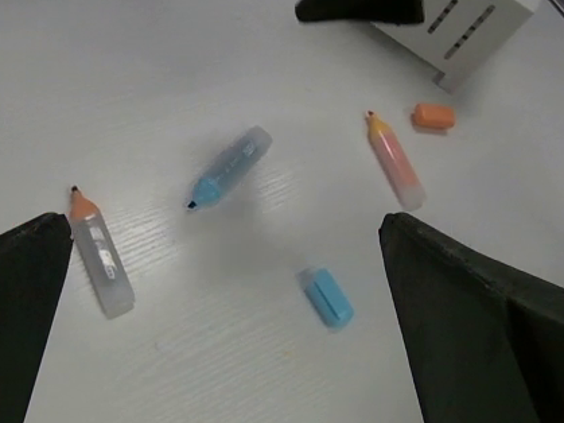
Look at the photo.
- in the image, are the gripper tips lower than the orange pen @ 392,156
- Yes
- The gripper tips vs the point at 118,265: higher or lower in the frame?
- Higher
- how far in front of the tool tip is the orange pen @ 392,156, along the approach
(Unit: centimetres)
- 24.0 centimetres
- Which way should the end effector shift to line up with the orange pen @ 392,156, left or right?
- Right
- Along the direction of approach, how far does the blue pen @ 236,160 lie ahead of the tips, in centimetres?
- 21.1 centimetres
